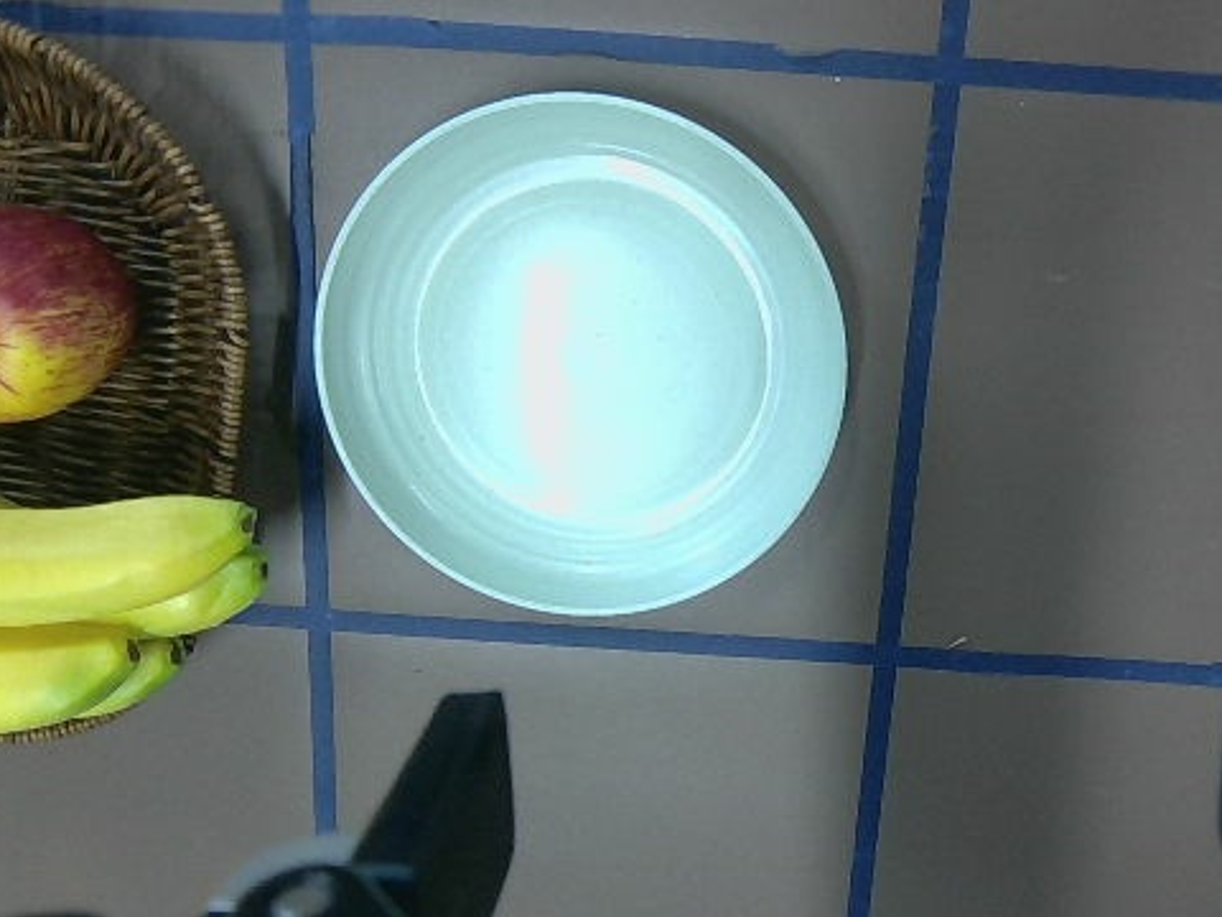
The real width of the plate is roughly 19.6cm.
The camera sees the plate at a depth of 45.9cm.
